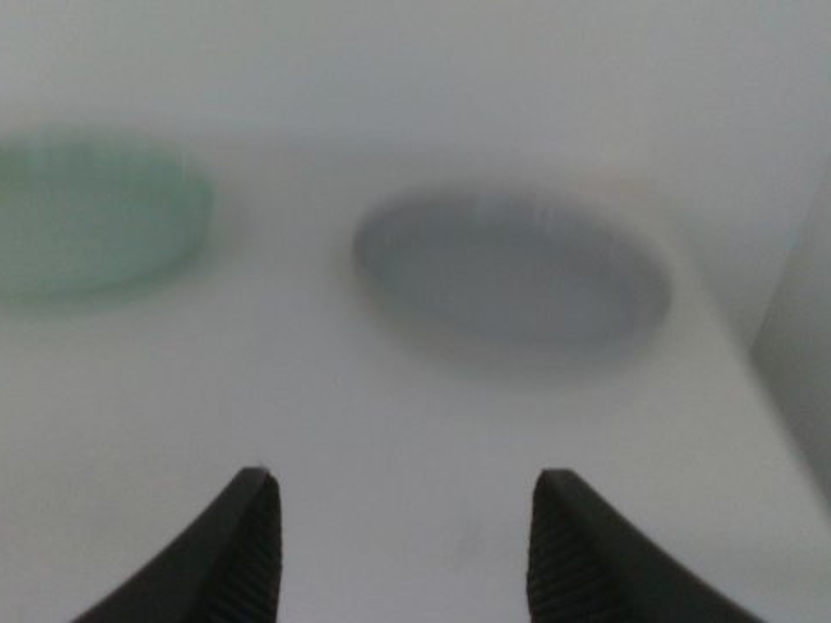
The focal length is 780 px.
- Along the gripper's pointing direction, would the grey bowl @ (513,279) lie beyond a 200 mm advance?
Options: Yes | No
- Yes
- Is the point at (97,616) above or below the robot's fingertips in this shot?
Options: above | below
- below
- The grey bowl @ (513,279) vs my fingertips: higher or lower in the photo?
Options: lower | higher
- higher
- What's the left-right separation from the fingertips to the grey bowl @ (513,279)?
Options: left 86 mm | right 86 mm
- right 86 mm
